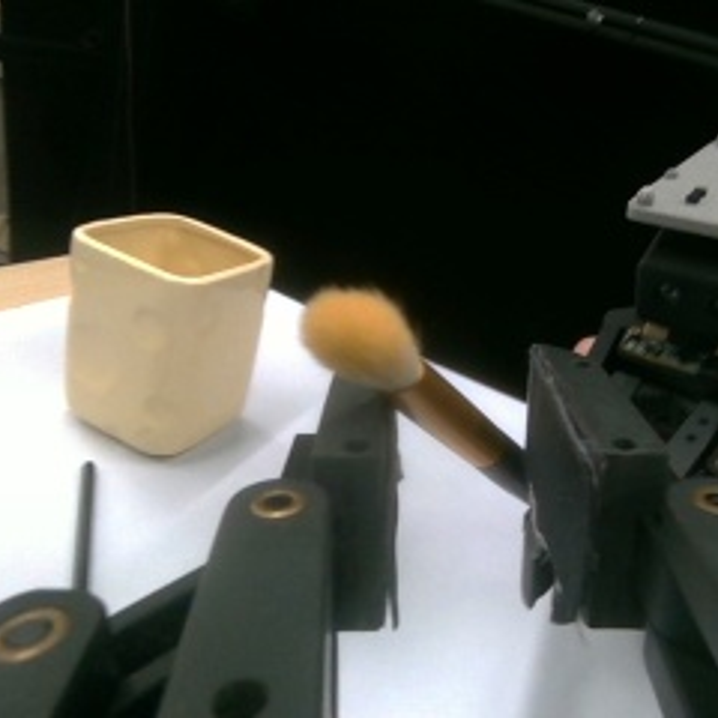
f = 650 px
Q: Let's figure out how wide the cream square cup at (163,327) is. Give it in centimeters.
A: 9.7 cm, roughly.
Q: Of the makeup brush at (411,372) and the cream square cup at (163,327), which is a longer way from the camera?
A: The farther one is the cream square cup.
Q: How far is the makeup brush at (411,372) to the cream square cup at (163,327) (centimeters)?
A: It comes to 25.3 cm.
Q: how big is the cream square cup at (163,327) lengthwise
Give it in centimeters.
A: Maybe 13.7 cm.
